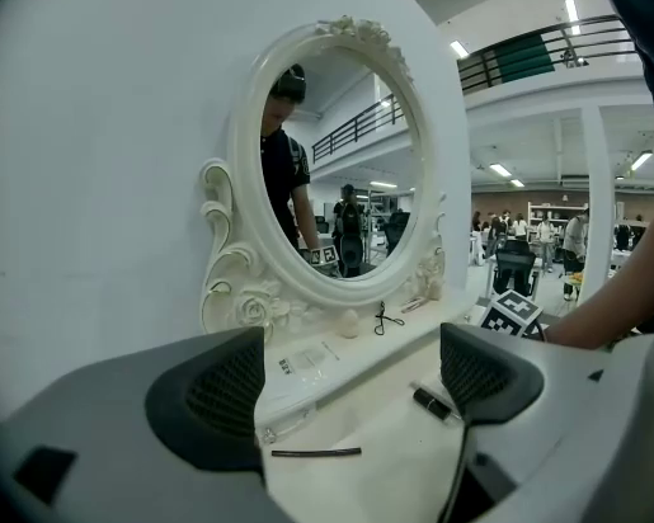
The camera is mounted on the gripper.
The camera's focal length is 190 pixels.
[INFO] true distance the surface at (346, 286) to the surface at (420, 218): 31.0 centimetres.
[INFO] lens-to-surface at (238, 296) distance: 31.0 centimetres.
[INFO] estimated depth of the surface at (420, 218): 50.5 centimetres.
